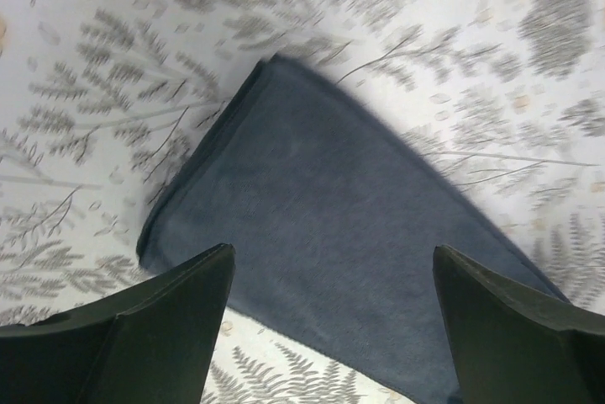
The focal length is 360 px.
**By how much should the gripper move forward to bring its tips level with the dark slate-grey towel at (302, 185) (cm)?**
8.0 cm

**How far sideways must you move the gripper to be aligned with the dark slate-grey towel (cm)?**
left by 2.2 cm

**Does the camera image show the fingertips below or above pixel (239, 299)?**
above

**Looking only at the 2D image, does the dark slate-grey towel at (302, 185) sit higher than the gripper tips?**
yes

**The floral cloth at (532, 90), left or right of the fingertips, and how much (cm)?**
right by 14.1 cm

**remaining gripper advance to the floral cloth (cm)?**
14.9 cm

